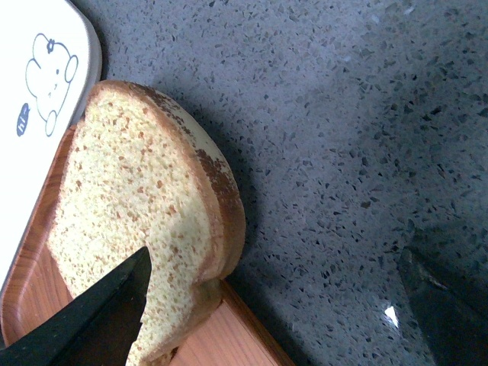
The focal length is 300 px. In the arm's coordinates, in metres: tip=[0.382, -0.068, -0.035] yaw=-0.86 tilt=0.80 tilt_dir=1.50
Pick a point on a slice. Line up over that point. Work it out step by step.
Slice: pixel (148, 181)
Spot straight below the gripper: (301, 243)
Offset right in the image ≈ -0.047 m
Offset up in the image ≈ 0.023 m
Image right, in the arm's axes = (cos(yaw), sin(yaw)) = (cos(-0.86), sin(-0.86)) = (0.652, -0.758)
Image up, in the arm's axes = (-sin(yaw), cos(yaw)) = (0.758, 0.652)
Move = offset right × image right + offset up × image up = -0.047 × (0.652, -0.758) + 0.023 × (0.758, 0.652) = (-0.013, 0.051) m
Goal = tip + move = (0.382, -0.068) + (-0.013, 0.051) = (0.369, -0.017) m
Length of the move = √((-0.013)² + 0.051²) = 0.053 m
Lined up to begin with (within 0.02 m)? 0.053 ≥ 0.02, so no
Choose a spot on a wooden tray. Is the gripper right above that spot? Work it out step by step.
Wooden tray: pixel (232, 338)
Spot straight below the gripper: (301, 243)
Offset right in the image ≈ -0.032 m
Offset up in the image ≈ -0.048 m
Image right, in the arm's axes = (cos(yaw), sin(yaw)) = (cos(-0.86), sin(-0.86)) = (0.652, -0.758)
Image up, in the arm's axes = (-sin(yaw), cos(yaw)) = (0.758, 0.652)
Move = offset right × image right + offset up × image up = -0.032 × (0.652, -0.758) + (-0.048) × (0.758, 0.652) = (-0.057, -0.007) m
Goal = tip + move = (0.382, -0.068) + (-0.057, -0.007) = (0.325, -0.075) m
Length of the move = √((-0.057)² + (-0.007)²) = 0.057 m
Lined up (within 0.02 m)? 0.057 ≥ 0.02, so no
